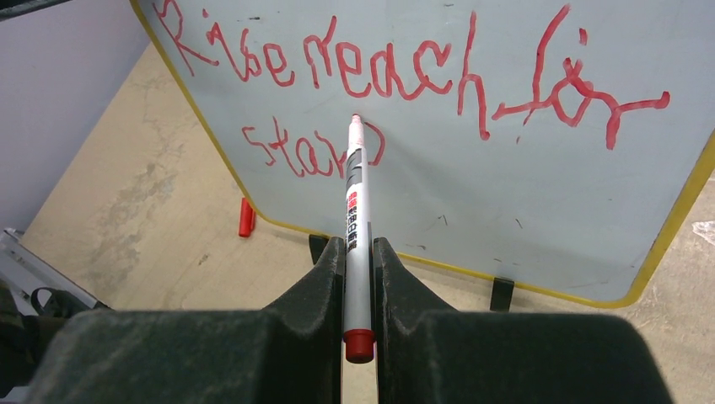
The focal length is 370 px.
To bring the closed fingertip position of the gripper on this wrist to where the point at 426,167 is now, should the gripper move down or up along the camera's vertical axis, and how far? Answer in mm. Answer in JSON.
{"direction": "up", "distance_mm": 48}

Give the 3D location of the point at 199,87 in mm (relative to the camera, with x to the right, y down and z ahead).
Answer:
(-113, -82, 250)

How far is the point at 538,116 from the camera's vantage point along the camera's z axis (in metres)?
0.156

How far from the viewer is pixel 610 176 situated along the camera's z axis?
16.0 centimetres

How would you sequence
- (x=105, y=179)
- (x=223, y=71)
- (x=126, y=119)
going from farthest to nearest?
(x=126, y=119) > (x=105, y=179) > (x=223, y=71)

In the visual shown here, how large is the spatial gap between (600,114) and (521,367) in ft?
0.484

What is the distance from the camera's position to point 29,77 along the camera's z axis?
50.5cm

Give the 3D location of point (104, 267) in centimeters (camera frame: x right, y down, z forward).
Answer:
(-31.4, 7.3, 43.7)

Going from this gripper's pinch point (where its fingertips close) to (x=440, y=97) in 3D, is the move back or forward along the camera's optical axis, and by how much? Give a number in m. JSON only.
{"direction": "forward", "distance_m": 0.023}

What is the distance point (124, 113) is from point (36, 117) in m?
0.112

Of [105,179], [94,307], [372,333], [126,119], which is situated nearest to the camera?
[372,333]

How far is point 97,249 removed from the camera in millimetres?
454

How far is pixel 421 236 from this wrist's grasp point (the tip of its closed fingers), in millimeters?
115

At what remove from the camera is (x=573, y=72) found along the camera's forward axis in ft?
0.452

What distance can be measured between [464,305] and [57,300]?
17.96 inches

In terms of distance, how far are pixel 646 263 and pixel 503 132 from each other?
0.103 m

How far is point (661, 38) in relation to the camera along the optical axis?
0.119 metres

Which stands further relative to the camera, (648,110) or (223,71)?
(223,71)

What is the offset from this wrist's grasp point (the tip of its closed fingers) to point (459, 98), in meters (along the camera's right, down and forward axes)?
(0.045, -0.076, 0.019)

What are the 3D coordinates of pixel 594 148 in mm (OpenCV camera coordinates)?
(98, -25, 155)

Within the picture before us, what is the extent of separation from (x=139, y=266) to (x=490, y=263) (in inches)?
15.11

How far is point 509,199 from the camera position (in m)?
0.196

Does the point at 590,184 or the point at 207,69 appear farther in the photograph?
the point at 207,69

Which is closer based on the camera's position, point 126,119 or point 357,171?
point 357,171

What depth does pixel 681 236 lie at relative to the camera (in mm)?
242

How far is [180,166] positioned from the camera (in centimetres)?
45.6

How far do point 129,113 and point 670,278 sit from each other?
66.0 centimetres
